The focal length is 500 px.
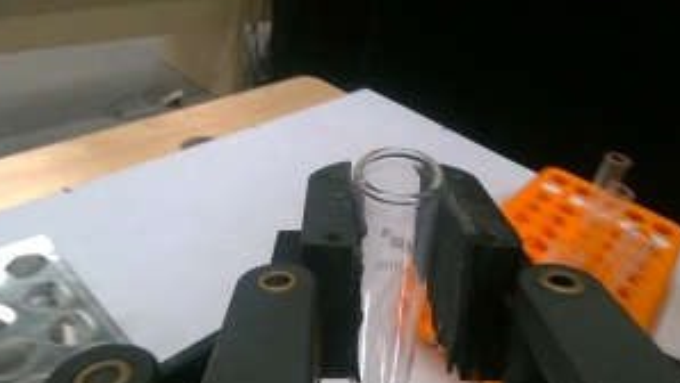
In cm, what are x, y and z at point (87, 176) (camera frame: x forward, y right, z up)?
(44.4, -22.7, 1.3)

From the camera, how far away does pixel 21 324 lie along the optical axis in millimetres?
206

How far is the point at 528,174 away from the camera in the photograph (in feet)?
1.784

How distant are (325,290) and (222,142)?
0.432 m

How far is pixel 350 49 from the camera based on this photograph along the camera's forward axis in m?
1.496

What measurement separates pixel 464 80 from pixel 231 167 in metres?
0.915

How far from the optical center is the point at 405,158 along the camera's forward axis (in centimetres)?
10.0

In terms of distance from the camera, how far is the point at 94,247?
347 mm

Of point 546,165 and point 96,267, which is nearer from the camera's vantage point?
point 96,267

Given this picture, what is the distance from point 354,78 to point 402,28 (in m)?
0.238

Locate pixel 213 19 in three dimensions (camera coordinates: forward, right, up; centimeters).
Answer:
(176.2, -45.0, 61.2)

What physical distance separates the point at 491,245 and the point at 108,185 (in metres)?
0.393

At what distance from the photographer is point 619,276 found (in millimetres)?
341

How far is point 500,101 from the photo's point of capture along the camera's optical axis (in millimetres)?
1179

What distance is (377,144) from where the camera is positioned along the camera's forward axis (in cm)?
54.3

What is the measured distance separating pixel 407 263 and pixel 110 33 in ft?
5.514

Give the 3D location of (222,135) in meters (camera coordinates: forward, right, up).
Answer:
(0.541, -0.128, 0.061)

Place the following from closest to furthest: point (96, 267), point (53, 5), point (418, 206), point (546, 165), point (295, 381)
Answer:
point (295, 381), point (418, 206), point (96, 267), point (546, 165), point (53, 5)

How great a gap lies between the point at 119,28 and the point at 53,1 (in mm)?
205

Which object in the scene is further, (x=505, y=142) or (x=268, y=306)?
(x=505, y=142)

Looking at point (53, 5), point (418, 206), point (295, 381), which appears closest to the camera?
point (295, 381)

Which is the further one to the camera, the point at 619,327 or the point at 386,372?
the point at 386,372

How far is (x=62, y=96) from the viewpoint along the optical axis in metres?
1.869
